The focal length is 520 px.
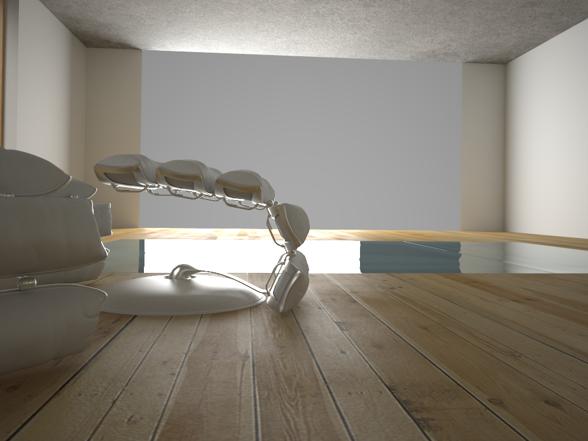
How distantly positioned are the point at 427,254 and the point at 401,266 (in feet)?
2.63

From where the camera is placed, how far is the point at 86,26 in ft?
20.5

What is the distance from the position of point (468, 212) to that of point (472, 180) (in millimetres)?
479

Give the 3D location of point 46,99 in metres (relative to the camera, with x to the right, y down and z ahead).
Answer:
(-2.72, -1.33, 5.75)

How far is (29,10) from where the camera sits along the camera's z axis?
17.2ft

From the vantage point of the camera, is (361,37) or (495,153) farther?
(495,153)

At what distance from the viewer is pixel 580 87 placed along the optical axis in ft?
19.3

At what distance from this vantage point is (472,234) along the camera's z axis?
6596 millimetres

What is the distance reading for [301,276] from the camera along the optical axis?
1.38 m

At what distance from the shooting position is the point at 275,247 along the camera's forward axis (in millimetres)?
3856

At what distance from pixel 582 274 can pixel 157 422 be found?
230cm

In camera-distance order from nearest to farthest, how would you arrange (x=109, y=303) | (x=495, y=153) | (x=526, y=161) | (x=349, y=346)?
1. (x=349, y=346)
2. (x=109, y=303)
3. (x=526, y=161)
4. (x=495, y=153)

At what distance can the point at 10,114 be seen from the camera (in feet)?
16.5

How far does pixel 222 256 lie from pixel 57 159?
12.9 ft

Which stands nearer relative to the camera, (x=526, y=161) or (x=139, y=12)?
(x=139, y=12)

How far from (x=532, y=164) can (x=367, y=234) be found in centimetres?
260

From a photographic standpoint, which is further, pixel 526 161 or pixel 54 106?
pixel 526 161

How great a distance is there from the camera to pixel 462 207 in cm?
761

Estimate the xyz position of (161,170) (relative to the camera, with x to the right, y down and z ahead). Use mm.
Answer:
(-346, -132, 1375)

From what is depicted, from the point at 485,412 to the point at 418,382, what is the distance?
0.48 ft

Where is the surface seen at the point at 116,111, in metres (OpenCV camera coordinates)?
(-2.43, -1.49, 7.15)

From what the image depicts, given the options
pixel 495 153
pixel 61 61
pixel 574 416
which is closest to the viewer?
pixel 574 416

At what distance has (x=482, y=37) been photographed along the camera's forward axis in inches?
254
